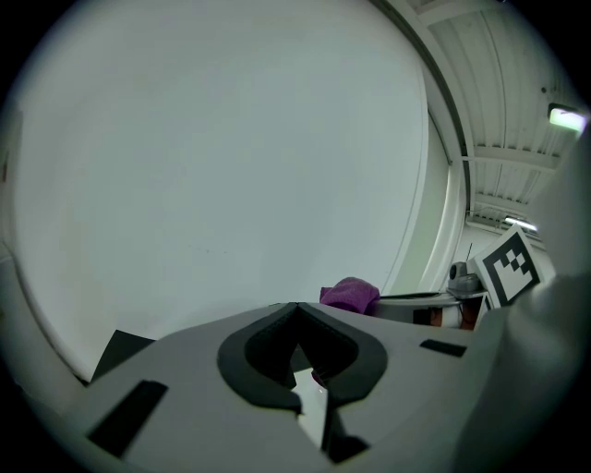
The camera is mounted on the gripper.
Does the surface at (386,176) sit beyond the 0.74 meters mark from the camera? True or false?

false

